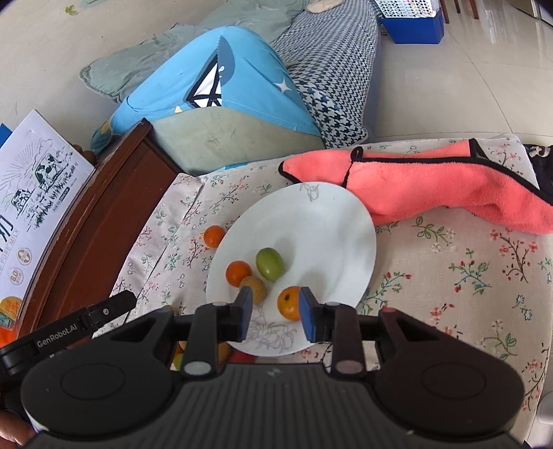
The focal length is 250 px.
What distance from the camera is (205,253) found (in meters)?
0.37

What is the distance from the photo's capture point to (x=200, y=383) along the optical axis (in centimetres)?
5.0

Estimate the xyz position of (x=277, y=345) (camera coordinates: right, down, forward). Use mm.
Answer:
(5, 99, 212)

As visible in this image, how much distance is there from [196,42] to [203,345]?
39.2 centimetres

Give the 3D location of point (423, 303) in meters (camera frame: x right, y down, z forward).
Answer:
(0.126, 0.059, 0.182)

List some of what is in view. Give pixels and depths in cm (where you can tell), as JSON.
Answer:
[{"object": "fluffy coral towel", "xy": [431, 182], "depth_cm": 19.5}, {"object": "brownish-yellow fruit", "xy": [254, 288]}, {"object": "orange mandarin", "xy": [238, 273], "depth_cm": 26.9}, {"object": "floral cotton cloth", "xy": [466, 276], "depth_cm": 17.1}, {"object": "smooth green oval fruit", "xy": [270, 263], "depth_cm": 25.7}]

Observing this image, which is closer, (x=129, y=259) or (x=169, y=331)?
(x=169, y=331)

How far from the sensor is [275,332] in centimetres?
22.4

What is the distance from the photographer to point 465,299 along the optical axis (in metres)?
0.16

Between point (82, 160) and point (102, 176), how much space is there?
0.288 ft

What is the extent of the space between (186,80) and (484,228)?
435mm

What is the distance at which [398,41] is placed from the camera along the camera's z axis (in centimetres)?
112.2

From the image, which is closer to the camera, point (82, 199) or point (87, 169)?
point (82, 199)

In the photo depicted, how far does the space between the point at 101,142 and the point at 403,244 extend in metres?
0.72

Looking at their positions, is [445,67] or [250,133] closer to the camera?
[250,133]

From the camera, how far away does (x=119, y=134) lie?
0.51 meters

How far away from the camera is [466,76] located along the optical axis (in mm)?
725

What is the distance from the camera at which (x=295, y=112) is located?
13.81 inches
